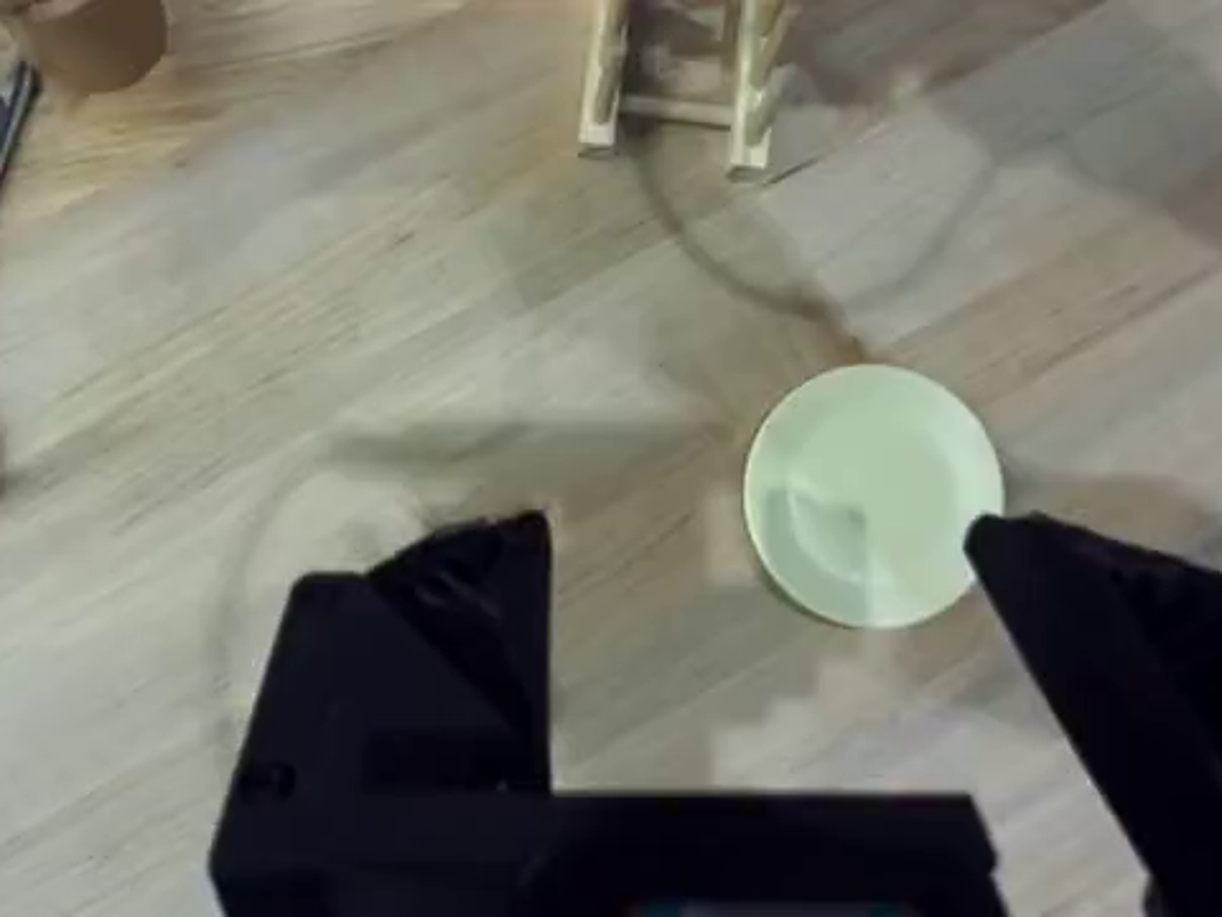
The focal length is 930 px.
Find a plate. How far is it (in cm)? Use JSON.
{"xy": [871, 469], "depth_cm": 40.6}
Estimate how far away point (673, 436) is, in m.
0.409
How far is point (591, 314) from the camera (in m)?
0.412
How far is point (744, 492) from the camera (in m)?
0.402
